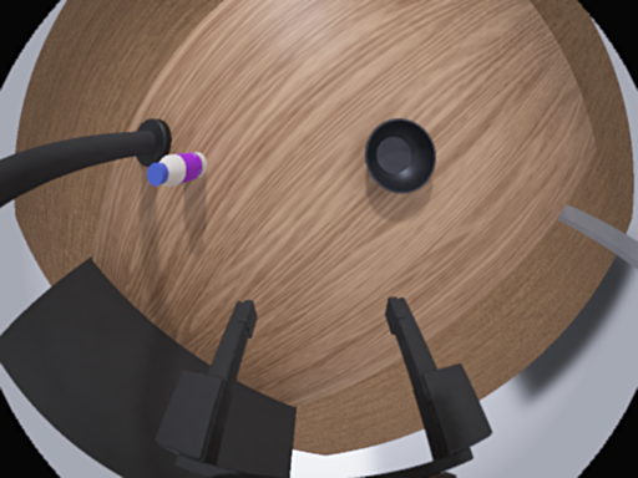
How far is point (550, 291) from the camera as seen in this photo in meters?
1.404

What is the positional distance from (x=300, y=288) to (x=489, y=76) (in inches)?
21.75

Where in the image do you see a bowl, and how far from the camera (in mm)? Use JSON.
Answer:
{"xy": [400, 156], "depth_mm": 306}

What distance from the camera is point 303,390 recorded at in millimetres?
573

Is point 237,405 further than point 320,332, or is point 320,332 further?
point 237,405

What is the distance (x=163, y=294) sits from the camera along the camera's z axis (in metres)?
0.434

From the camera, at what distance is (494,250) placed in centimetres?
37.1

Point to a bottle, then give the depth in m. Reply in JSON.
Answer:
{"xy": [177, 169], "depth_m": 0.243}

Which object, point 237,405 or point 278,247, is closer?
point 278,247

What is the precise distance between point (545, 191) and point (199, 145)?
734 mm

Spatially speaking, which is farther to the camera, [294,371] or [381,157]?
[294,371]

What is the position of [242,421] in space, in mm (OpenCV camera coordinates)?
(-229, 545, 464)

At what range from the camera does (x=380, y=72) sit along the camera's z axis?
257 millimetres

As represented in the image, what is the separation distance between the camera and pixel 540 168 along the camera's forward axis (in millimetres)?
290

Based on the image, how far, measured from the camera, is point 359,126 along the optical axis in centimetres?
29.4

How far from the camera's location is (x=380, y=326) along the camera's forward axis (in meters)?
0.449

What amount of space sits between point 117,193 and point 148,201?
0.110 metres

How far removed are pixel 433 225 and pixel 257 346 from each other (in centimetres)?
48.0

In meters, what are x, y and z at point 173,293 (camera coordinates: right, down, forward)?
(-0.345, 0.129, 0.430)
